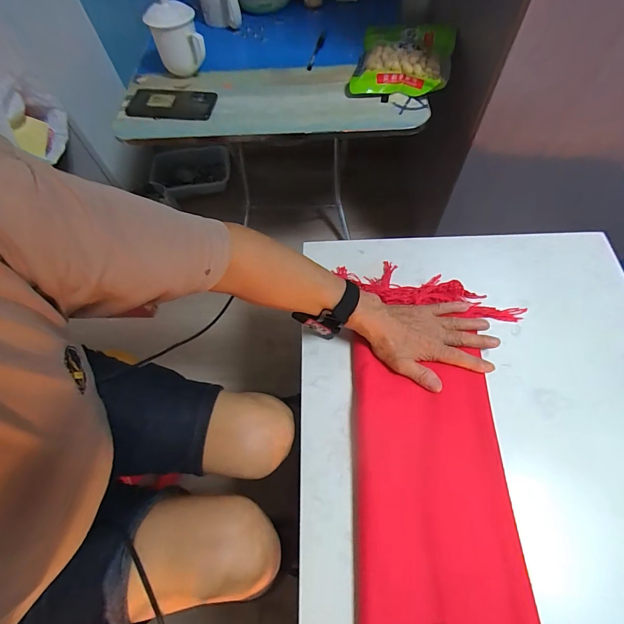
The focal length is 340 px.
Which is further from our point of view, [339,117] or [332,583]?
[339,117]

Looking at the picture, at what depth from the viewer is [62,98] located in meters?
0.81

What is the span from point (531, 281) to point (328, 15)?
703 millimetres

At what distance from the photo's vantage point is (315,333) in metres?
0.51

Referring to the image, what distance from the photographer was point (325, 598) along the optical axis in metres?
0.36

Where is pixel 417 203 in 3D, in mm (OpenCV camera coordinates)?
(344, -354, 1118)

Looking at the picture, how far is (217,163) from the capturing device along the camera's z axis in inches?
47.69

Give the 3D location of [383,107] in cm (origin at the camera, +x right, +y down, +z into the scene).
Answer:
(13.1, -37.5, 63.0)

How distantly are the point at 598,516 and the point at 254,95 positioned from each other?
0.83m

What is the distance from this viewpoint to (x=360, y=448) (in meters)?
0.45

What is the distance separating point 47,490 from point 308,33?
0.90 meters

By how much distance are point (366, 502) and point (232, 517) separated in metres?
0.16

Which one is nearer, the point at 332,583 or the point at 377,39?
the point at 332,583

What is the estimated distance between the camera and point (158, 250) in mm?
283

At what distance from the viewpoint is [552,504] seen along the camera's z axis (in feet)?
1.32

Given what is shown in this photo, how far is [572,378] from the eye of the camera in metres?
0.46

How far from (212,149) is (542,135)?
0.96 meters

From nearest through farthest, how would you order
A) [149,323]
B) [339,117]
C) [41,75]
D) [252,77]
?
[339,117]
[252,77]
[41,75]
[149,323]

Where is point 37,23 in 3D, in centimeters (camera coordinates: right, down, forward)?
(-58.2, -61.0, 72.8)

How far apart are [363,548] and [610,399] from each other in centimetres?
36.4

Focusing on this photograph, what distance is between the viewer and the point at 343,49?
27.89 inches

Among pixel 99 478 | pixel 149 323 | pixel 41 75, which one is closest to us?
pixel 99 478

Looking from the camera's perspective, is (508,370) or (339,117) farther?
(339,117)
